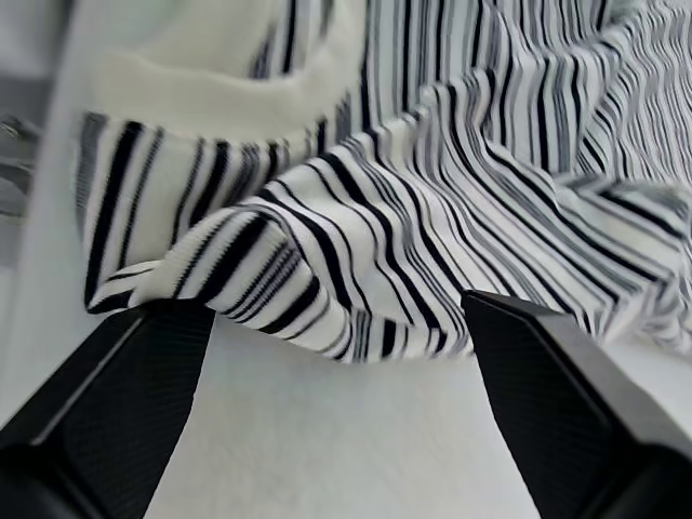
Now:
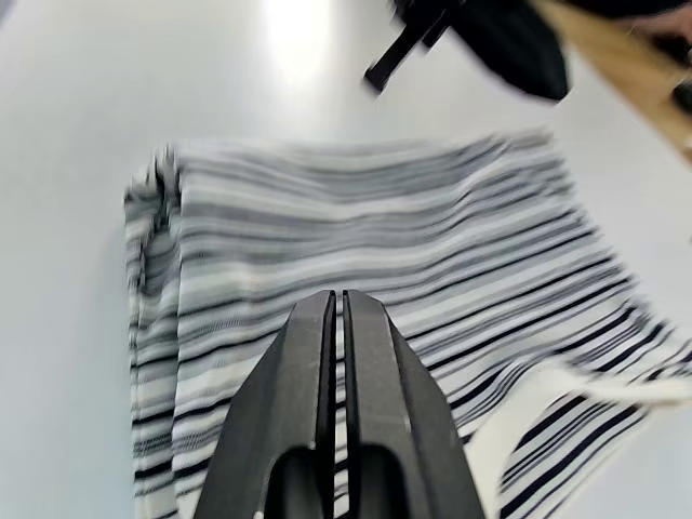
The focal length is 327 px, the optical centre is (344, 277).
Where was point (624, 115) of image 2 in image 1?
out of view
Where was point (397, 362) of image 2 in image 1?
on the gripper
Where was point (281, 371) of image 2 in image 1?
on the gripper
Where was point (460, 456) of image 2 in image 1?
on the gripper
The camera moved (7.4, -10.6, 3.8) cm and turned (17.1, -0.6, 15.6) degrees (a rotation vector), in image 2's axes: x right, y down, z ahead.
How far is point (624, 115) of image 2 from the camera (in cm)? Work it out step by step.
In image 1: out of view, so can't triangulate
Depth ≈ 45.4 cm
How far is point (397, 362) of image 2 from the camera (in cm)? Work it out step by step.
In image 1: it moves with the camera, so can't triangulate
Depth ≈ 6.8 cm
